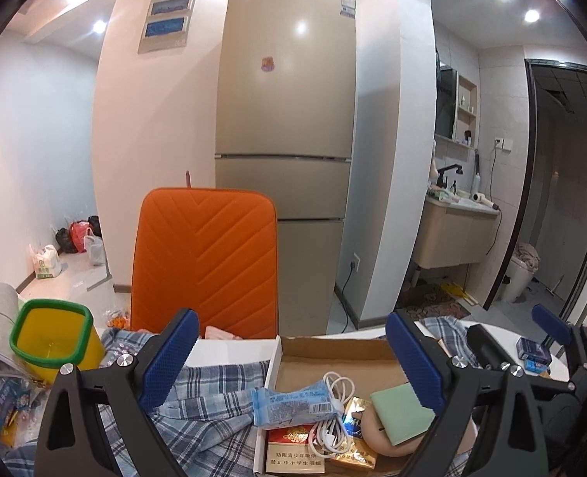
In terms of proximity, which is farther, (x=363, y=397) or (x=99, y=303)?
(x=99, y=303)

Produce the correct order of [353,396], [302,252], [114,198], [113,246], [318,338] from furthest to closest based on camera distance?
[113,246] → [114,198] → [302,252] → [318,338] → [353,396]

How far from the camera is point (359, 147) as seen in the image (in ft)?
4.26

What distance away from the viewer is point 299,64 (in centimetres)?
69.5

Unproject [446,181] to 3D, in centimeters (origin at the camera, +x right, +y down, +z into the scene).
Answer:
(115.4, -43.0, 149.5)

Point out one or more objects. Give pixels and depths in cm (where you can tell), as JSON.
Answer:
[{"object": "white cable", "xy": [334, 415]}, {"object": "plaid cloth", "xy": [214, 403], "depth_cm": 21.9}]

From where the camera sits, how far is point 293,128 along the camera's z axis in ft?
2.59

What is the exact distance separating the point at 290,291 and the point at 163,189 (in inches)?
28.48

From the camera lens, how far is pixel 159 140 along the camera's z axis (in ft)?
3.70

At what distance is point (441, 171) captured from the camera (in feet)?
4.70

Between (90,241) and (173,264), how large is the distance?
200.2 centimetres

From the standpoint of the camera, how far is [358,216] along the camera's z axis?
1367 millimetres

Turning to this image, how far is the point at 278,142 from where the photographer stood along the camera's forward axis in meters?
0.80

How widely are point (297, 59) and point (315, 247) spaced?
0.76 meters

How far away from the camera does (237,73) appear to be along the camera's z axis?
67.4 cm

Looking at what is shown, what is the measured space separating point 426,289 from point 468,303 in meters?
0.41

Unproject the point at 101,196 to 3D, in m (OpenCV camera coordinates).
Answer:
(-1.234, -0.277, 1.156)

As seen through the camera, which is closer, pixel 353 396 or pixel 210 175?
pixel 353 396
